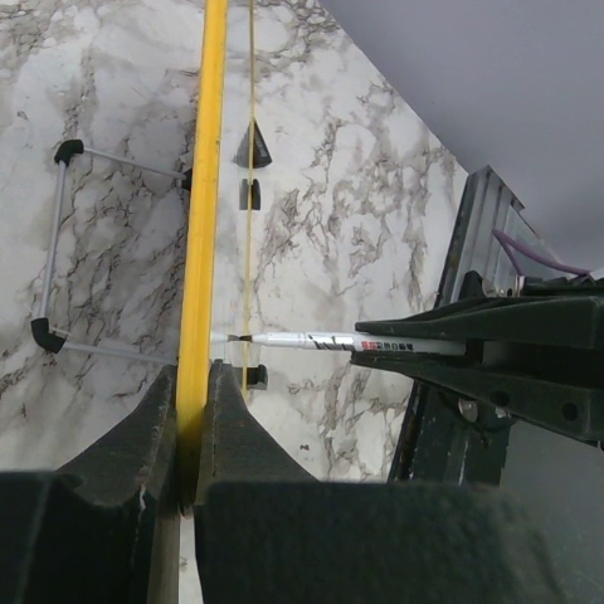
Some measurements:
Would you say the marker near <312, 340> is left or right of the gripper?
Right

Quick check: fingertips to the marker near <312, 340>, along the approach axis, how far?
95 millimeters

